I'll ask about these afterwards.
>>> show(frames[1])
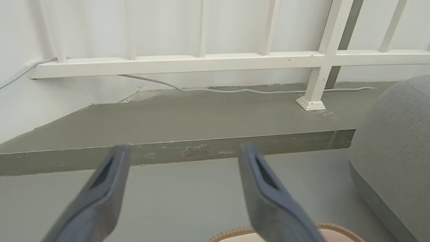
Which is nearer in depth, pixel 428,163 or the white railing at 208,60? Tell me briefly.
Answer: The closer one is pixel 428,163.
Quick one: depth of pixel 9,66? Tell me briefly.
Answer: The camera is 60.8cm from pixel 9,66.
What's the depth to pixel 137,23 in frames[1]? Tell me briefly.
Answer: That's 90.0cm.
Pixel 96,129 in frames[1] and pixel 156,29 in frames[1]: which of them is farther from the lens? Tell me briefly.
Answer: Pixel 156,29 in frames[1] is further.
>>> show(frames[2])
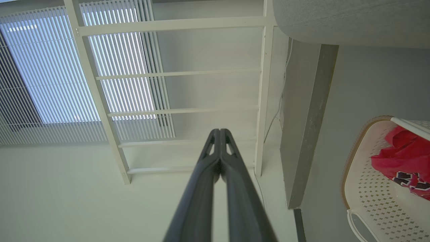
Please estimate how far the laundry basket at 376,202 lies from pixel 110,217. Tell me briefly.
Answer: Straight line: 128.1cm.
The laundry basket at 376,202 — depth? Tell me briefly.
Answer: 41.9cm from the camera.
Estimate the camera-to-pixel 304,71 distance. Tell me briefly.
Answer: Depth: 74.6cm.
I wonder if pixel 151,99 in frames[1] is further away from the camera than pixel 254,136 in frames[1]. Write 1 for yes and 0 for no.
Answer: 1
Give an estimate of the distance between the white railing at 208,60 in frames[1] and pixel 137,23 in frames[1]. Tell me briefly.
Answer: ~30.6cm
